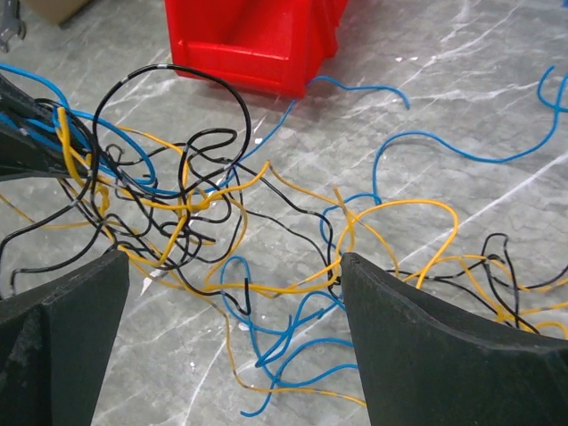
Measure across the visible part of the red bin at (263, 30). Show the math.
Real size ≈ 13.1 cm
Opposite edges: (171, 49), (336, 49)
Apparent size = 336 − 171 = 165 px
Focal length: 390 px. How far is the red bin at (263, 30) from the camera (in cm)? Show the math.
Distance from the camera = focal length × real size / apparent size = 390 × 13.1 / 165 = 31.0 cm
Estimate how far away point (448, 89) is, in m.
0.27
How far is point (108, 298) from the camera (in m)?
0.13
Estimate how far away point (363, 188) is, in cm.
26.8
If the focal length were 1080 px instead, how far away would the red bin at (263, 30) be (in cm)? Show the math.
Distance from the camera = focal length × real size / apparent size = 1080 × 13.1 / 165 = 85.7 cm
